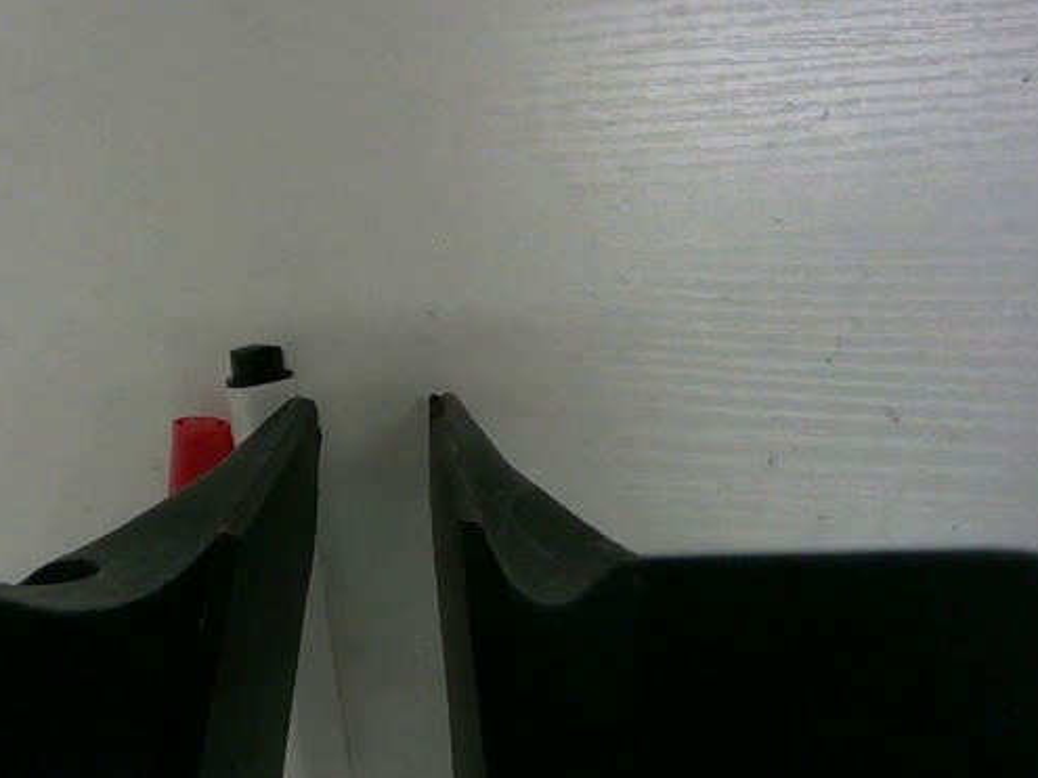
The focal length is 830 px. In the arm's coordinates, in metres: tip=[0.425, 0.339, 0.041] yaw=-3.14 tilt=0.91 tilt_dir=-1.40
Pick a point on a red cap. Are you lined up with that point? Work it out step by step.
Red cap: pixel (204, 441)
Going straight down, the gripper lands at: (382, 409)
Offset right in the image: about -0.034 m
Offset up in the image: about -0.006 m
Image right, in the arm's axes = (cos(yaw), sin(yaw)) = (cos(-3.14), sin(-3.14)) = (-1.000, -0.002)
Image up, in the arm's axes = (-sin(yaw), cos(yaw)) = (0.002, -1.000)
Move = offset right * image right + offset up * image up = -0.034 * (-1.000, -0.002) + (-0.006) * (0.002, -1.000) = (0.034, 0.006) m
New position = tip + move = (0.425, 0.339) + (0.034, 0.006) = (0.459, 0.345) m
Length of the move = sqrt(0.034^2 + 0.006^2) = 0.035 m
Lined up (within 0.02 m)? 0.035 >= 0.02, so no
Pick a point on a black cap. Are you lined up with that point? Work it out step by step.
Black cap: pixel (256, 363)
Going straight down, the gripper lands at: (382, 409)
Offset right in the image: about -0.023 m
Offset up in the image: about 0.009 m
Image right, in the arm's axes = (cos(yaw), sin(yaw)) = (cos(-3.14), sin(-3.14)) = (-1.000, -0.002)
Image up, in the arm's axes = (-sin(yaw), cos(yaw)) = (0.002, -1.000)
Move = offset right * image right + offset up * image up = -0.023 * (-1.000, -0.002) + 0.009 * (0.002, -1.000) = (0.023, -0.009) m
New position = tip + move = (0.425, 0.339) + (0.023, -0.009) = (0.448, 0.330) m
Length of the move = sqrt(0.023^2 + (-0.009)^2) = 0.025 m
Lined up (within 0.02 m)? 0.025 >= 0.02, so no
